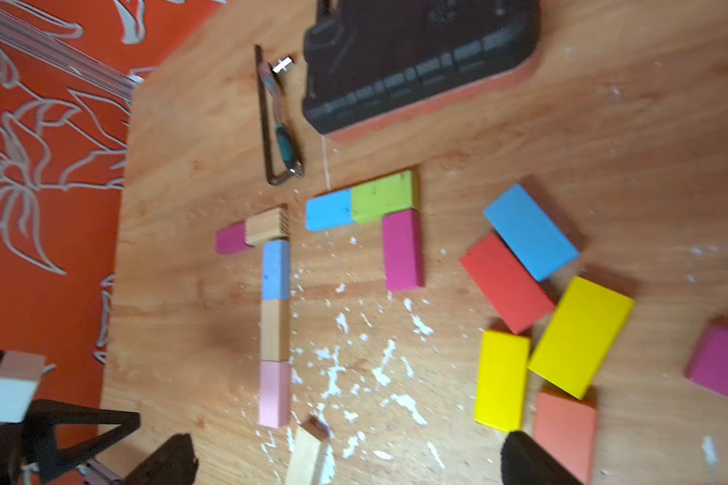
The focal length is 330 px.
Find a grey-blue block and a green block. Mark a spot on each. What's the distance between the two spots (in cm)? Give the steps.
Grey-blue block: pixel (539, 244), depth ≈ 21.1 cm
Green block: pixel (386, 195), depth ≈ 28.2 cm
Gap in the image plane ≈ 10.0 cm
Depth gap = 28.2 - 21.1 = 7.1 cm
Distance = sqrt(gap in the image plane^2 + depth gap^2) = sqrt(10.0^2 + 7.1^2) = 12.3 cm
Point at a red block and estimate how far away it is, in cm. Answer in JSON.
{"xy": [516, 294], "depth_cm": 21.3}
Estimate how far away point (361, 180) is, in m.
0.320
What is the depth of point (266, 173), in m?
0.396
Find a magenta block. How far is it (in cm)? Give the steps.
Position in the image: (399, 224)
Edge pixels: (399, 211), (405, 289)
Size in the image = sqrt((405 - 399)^2 + (289 - 211)^2) = 78 px
Real size ≈ 6.1 cm
Distance from the camera = focal length * real size / size in the image = 330 * 6.1 / 78 = 25.8 cm
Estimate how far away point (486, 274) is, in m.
0.226
